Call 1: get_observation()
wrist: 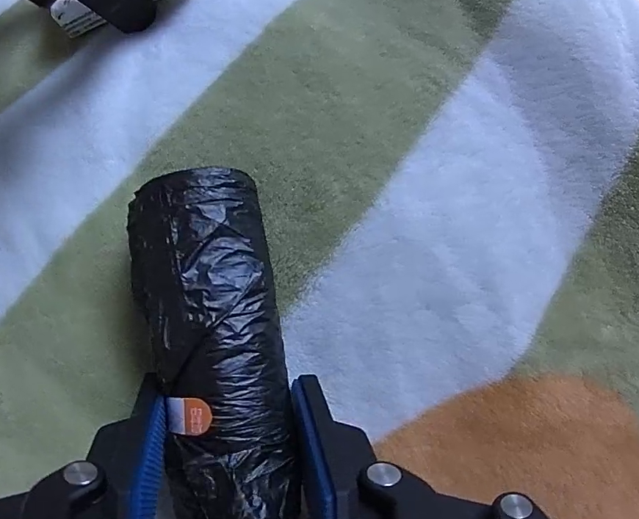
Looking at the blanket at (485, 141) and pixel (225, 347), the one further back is the blanket at (485, 141).
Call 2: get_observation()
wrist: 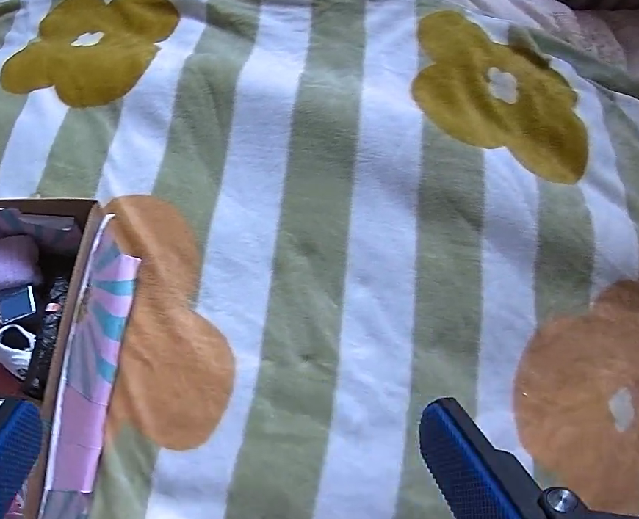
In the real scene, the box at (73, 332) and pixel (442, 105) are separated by 44.1 cm, point to point.
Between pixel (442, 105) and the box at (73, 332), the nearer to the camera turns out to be the box at (73, 332).
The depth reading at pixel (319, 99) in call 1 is 14.1 cm.
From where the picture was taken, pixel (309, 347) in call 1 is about 12.3 cm away.
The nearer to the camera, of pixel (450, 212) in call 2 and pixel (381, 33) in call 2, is pixel (450, 212) in call 2.
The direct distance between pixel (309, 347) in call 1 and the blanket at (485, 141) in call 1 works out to 8.5 cm.
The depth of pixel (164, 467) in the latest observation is 32.6 cm.
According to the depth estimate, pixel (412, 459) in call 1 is 11.4 cm from the camera.
